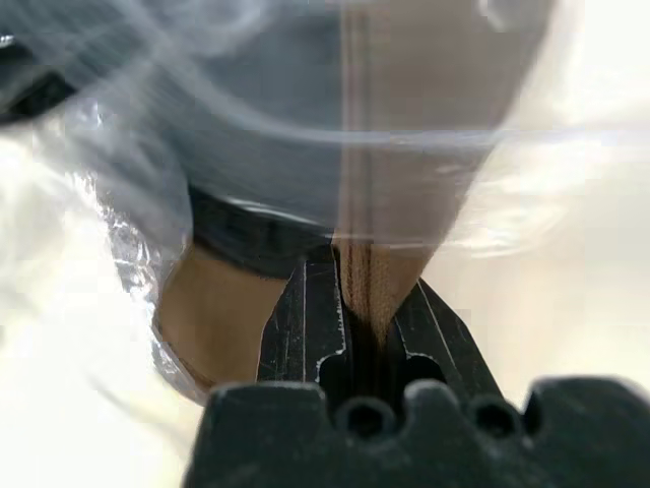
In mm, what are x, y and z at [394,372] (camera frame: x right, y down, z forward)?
(11, 20, 62)

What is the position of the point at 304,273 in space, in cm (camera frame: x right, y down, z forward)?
(-0.3, 0.5, 7.2)

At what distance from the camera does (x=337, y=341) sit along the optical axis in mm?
60

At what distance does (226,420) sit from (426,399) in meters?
0.029

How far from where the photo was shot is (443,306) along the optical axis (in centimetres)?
6.8

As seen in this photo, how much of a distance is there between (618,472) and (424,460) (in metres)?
0.023

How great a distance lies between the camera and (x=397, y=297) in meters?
0.067

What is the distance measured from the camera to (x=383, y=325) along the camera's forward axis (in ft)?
0.214

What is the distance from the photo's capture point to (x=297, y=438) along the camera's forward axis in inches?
2.08

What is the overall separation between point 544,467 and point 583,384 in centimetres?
1.5

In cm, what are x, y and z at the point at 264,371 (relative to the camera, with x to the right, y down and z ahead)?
(-0.8, 1.9, 6.1)

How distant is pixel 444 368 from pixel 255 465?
3.0cm

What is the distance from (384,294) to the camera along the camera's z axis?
6.7cm

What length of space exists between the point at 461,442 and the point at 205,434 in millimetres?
34

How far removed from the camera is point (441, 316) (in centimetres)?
6.6

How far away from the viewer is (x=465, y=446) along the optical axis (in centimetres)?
5.2

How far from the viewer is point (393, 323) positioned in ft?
0.212
